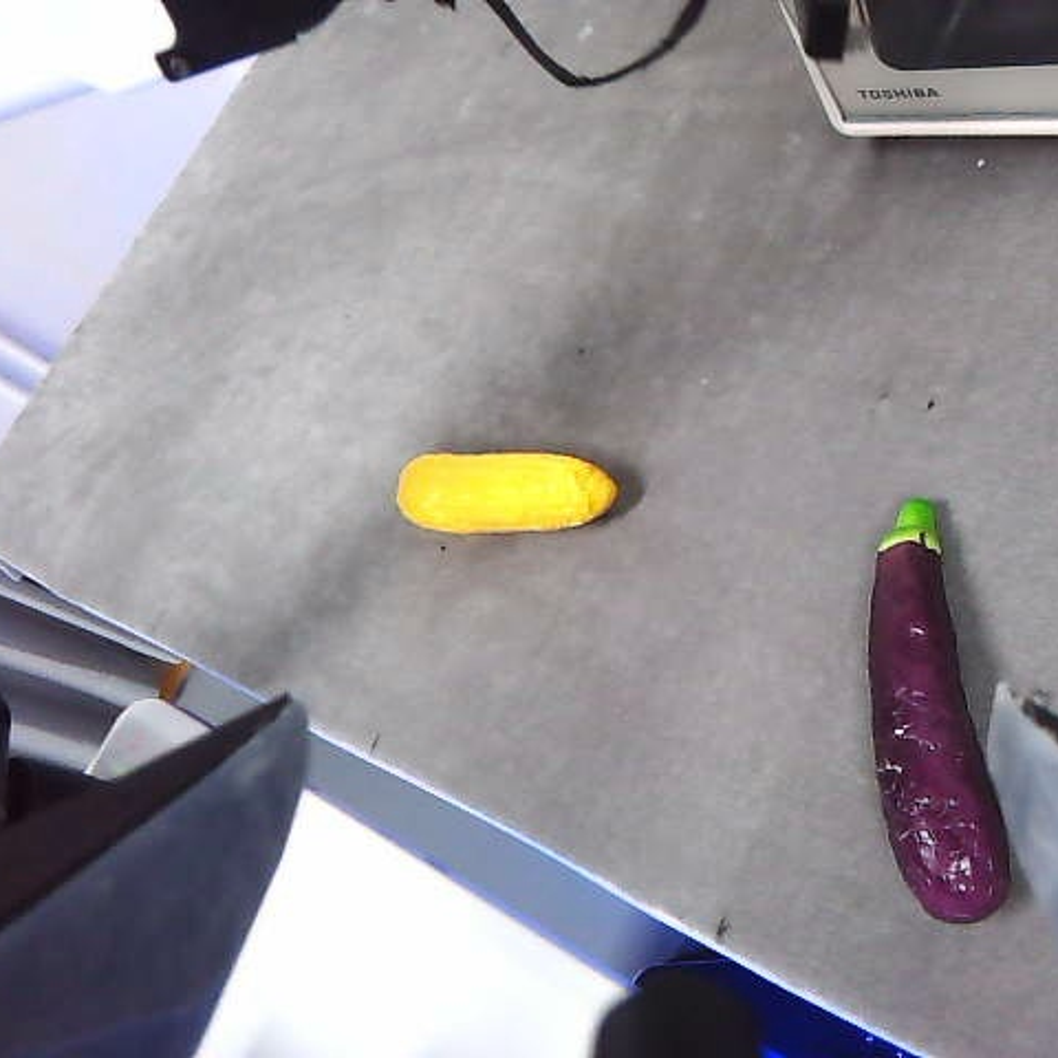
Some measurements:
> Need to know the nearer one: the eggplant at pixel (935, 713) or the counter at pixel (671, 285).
eggplant
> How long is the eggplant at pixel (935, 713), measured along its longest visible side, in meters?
0.153
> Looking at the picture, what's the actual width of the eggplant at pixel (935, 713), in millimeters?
36
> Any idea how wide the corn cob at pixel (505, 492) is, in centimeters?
4.1
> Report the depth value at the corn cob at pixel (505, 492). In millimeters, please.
501
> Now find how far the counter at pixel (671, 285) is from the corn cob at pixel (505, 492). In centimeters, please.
15.9
